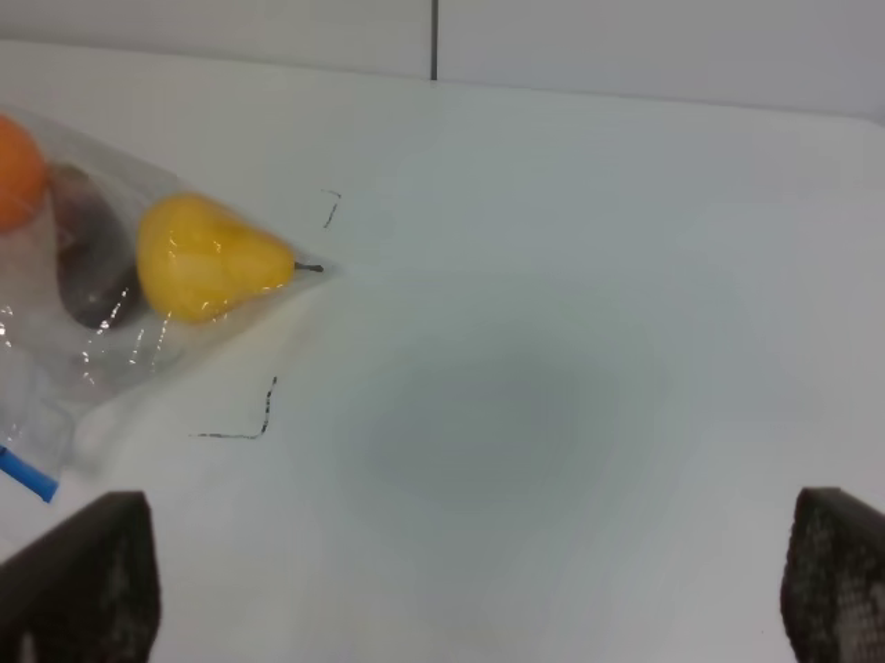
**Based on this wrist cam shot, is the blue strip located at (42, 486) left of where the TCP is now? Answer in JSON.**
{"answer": true}

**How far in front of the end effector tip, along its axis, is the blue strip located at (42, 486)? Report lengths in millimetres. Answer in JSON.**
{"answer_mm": 274}

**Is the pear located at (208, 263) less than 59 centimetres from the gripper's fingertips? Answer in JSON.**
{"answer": true}

